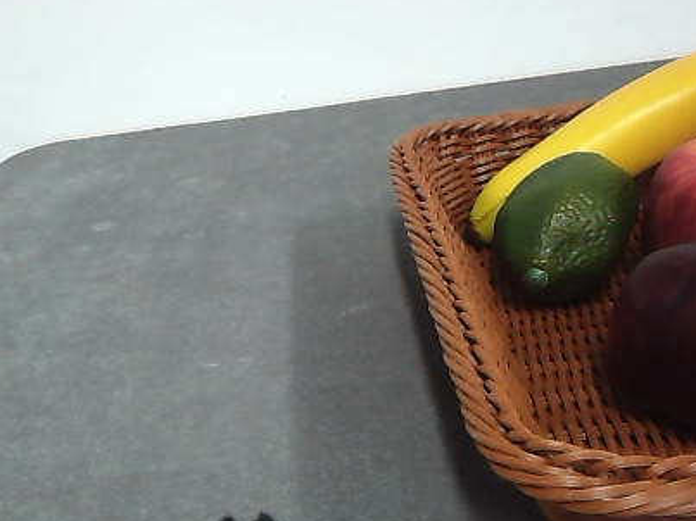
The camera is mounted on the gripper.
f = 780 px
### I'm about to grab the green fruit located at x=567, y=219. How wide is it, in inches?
About 2 in across.

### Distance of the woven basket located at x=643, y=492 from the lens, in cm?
It's about 20 cm away.

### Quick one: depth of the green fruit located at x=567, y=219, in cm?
Its depth is about 33 cm.

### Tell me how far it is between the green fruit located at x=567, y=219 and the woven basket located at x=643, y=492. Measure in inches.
Best guess: 6 in.

